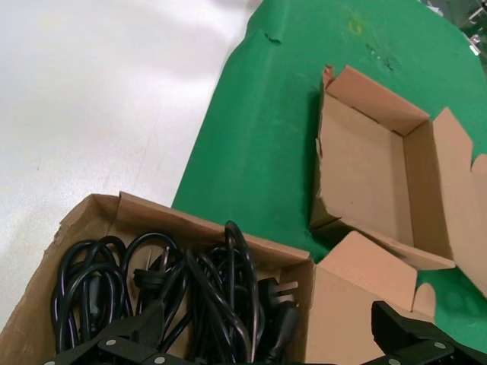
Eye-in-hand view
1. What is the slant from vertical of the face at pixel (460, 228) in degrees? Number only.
76
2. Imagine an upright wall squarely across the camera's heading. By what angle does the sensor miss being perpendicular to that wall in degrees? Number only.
34
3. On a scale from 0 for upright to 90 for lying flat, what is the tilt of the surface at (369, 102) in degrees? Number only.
7
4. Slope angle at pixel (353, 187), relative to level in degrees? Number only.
1
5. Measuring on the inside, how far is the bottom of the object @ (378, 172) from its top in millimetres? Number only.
52
